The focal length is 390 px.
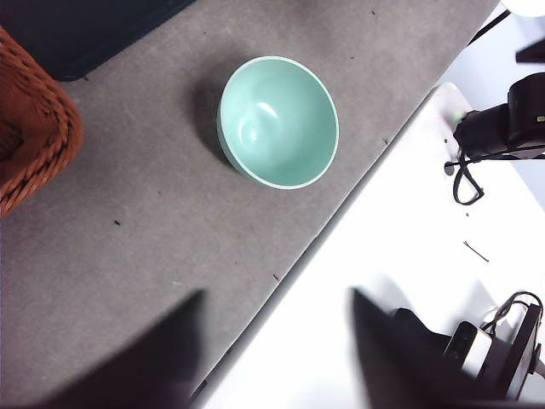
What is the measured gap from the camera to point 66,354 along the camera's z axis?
300 mm

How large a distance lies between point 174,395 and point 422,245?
0.44 metres

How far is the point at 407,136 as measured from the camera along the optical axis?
19.15 inches

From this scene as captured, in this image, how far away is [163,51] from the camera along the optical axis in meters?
0.35

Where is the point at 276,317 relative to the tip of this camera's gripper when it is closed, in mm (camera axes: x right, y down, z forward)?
(-4, 82, 261)

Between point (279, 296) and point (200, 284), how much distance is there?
84mm

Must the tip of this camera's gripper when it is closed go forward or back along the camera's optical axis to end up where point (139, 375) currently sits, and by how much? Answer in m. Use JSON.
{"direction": "back", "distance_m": 0.048}

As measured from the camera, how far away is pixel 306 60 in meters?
0.43

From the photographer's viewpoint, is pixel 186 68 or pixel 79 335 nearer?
pixel 79 335

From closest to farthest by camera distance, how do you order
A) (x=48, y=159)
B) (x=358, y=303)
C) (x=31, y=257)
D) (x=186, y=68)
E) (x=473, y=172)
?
1. (x=358, y=303)
2. (x=48, y=159)
3. (x=31, y=257)
4. (x=186, y=68)
5. (x=473, y=172)

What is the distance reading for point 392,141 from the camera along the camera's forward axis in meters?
0.48

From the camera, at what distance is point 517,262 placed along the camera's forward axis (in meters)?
0.57

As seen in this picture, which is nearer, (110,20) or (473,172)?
(110,20)

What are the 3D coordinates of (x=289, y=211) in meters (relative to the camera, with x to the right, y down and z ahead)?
(0.012, 0.007, 0.404)

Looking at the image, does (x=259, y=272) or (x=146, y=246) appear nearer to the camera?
(x=146, y=246)

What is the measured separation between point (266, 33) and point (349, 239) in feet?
0.78

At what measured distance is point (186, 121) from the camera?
1.177ft

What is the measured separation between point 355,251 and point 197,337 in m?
0.35

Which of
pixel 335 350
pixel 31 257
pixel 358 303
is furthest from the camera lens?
pixel 335 350

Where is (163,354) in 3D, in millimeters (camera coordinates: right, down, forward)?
(-25, 32, 83)

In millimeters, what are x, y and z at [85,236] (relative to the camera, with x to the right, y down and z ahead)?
(-155, 25, 312)

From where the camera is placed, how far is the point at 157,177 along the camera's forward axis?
0.34 m

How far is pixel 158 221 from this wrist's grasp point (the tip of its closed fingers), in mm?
242

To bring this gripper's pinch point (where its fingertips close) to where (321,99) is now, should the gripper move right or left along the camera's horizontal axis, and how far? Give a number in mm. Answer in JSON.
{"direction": "right", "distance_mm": 40}

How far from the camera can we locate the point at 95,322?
0.31 m

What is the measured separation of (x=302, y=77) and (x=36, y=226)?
0.26 m

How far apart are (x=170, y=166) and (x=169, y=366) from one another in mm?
282
